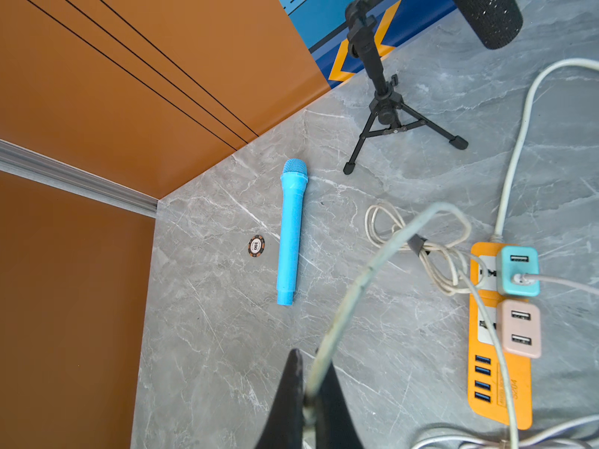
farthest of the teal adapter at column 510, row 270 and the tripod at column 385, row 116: The tripod
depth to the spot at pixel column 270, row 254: 47cm
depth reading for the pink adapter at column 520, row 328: 20cm
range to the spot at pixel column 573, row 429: 22cm
